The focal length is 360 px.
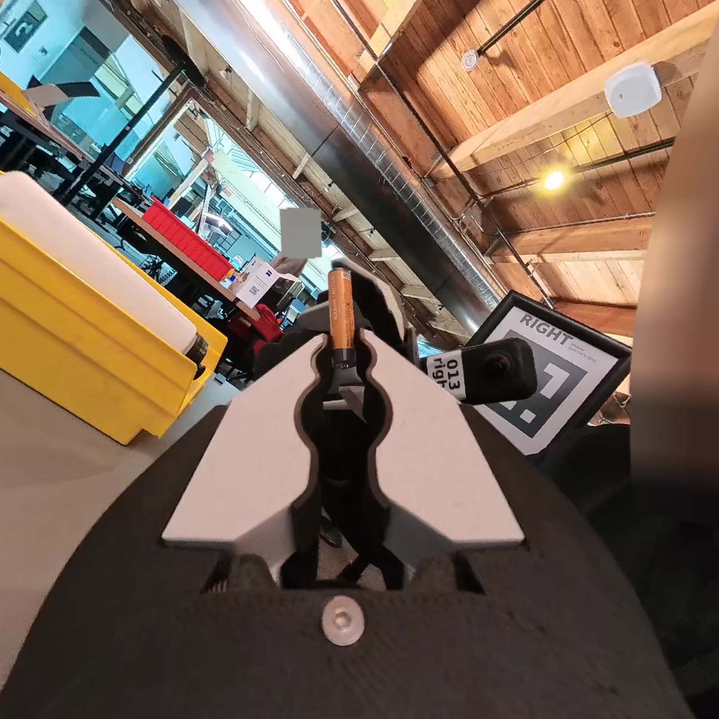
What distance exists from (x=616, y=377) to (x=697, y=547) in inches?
16.38

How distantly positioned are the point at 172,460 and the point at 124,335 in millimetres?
259

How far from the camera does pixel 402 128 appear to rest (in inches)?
159.65

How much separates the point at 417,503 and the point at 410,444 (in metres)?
0.016

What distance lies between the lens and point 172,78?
10.022 ft

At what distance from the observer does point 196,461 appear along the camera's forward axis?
76 millimetres

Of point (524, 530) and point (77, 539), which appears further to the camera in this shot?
point (77, 539)

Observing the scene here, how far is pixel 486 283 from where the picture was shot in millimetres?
4427

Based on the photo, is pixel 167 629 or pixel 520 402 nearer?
pixel 167 629

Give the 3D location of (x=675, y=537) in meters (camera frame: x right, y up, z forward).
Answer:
(0.236, -0.134, 0.272)

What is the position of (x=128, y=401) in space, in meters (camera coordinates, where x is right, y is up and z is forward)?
(-0.200, -0.037, 0.298)

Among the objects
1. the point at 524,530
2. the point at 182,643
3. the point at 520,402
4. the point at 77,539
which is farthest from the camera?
the point at 520,402

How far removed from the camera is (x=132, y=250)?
14.322 feet

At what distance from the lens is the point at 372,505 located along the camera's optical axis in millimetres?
72

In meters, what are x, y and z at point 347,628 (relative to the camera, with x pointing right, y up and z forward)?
(-0.002, -0.039, 0.050)

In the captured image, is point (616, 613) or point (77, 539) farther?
point (77, 539)

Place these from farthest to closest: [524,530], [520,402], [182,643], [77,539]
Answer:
[520,402]
[77,539]
[524,530]
[182,643]

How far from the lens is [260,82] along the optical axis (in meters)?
3.710

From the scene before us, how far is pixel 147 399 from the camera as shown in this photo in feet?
0.983

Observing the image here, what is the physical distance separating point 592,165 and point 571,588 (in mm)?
3877

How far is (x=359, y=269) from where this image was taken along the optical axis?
6.62 inches

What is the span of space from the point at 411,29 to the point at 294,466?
4.293 meters
